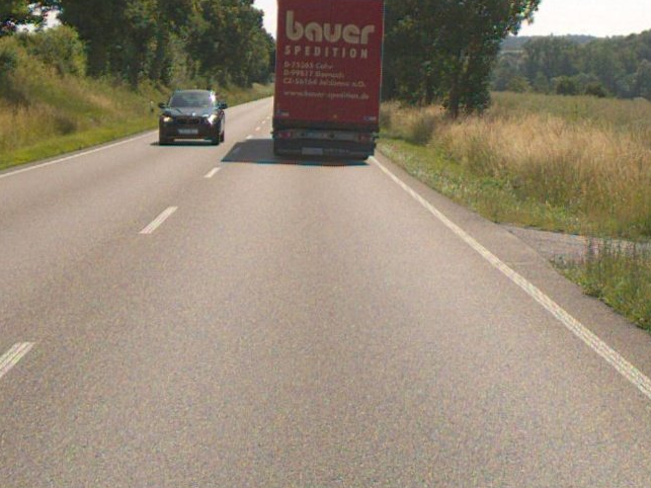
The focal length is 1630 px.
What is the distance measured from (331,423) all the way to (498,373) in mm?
1977

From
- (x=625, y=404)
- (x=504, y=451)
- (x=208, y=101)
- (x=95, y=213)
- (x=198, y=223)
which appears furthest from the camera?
(x=208, y=101)

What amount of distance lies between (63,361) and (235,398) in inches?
58.6

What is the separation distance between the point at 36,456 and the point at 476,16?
51.9 metres

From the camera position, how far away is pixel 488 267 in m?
14.9

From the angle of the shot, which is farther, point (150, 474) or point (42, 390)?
point (42, 390)

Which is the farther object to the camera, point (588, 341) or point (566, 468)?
point (588, 341)

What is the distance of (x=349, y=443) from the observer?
7.33 meters

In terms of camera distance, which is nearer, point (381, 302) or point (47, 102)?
point (381, 302)

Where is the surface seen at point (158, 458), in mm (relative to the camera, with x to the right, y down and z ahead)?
(-707, 861, 7031)

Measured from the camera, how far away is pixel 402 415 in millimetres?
8003

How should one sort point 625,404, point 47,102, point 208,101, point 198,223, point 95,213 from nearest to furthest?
point 625,404
point 198,223
point 95,213
point 208,101
point 47,102

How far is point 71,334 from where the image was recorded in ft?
34.3

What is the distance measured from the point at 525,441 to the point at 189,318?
4223 millimetres

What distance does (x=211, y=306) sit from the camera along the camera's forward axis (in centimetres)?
1178

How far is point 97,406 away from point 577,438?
2320mm

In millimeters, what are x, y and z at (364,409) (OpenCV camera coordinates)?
(193, 765, 8082)

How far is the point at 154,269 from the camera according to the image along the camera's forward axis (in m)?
14.2

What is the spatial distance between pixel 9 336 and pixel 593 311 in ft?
13.8

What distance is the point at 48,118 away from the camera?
51325 mm

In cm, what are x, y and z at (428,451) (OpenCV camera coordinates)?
(45, 85, 720)

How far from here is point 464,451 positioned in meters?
7.20

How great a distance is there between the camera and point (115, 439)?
7.37 meters
